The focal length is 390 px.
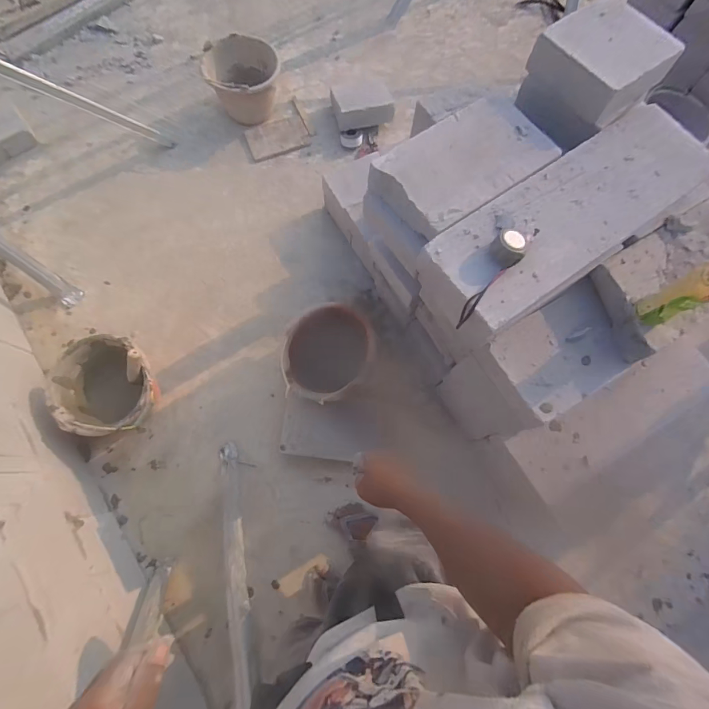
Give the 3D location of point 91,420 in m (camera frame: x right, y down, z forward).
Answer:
(-0.813, 0.204, 1.214)

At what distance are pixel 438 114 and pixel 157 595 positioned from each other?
1376 millimetres

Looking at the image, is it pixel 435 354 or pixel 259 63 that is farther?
pixel 259 63

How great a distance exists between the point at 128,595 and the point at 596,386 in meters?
1.259

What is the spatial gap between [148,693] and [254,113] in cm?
173.9

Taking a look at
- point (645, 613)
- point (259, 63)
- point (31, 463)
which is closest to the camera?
point (31, 463)

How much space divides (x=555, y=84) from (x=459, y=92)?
9.44 inches

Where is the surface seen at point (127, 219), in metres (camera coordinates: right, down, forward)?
(-0.853, -0.507, 1.476)

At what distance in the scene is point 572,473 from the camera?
0.969 meters

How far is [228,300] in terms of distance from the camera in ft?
4.556

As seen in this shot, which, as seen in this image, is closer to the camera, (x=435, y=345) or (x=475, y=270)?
(x=475, y=270)

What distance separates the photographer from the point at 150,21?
71.32 inches

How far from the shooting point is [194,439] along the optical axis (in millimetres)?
1254

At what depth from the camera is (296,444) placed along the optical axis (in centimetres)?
114.9

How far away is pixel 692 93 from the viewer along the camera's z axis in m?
1.511

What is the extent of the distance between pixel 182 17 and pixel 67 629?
7.771 ft

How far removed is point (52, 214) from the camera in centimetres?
148.7

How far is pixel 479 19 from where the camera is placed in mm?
1848

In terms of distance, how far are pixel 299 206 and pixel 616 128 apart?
105.3cm

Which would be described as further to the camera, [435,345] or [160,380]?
[160,380]

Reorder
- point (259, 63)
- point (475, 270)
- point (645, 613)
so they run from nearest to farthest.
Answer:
point (475, 270) → point (645, 613) → point (259, 63)

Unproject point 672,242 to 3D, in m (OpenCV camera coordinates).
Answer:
(0.657, -0.231, 0.810)

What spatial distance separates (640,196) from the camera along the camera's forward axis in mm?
750
